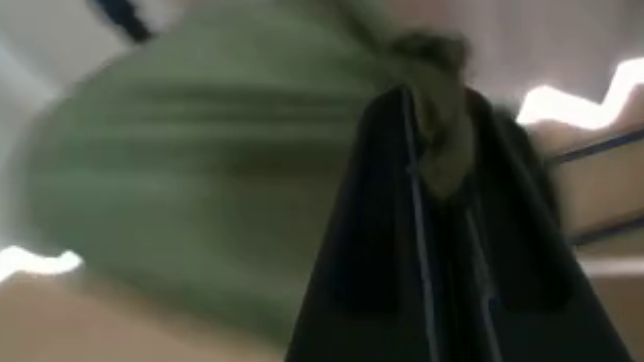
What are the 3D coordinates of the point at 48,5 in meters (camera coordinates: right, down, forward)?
(-0.333, -0.216, 0.837)

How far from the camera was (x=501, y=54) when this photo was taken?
3.537ft

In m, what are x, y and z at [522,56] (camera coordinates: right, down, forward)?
(0.339, -0.214, 1.117)

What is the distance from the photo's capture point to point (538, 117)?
4.242 ft

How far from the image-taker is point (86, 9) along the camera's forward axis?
2.867ft

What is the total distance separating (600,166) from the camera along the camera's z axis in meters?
1.23

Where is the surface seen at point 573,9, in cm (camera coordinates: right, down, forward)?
(39.4, -27.1, 102.0)

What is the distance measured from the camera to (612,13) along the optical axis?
3.430 ft

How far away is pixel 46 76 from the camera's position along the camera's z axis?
919 mm

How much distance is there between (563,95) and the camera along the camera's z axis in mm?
1267

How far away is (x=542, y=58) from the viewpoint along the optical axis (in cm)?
114.3

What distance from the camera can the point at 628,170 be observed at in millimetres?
1207
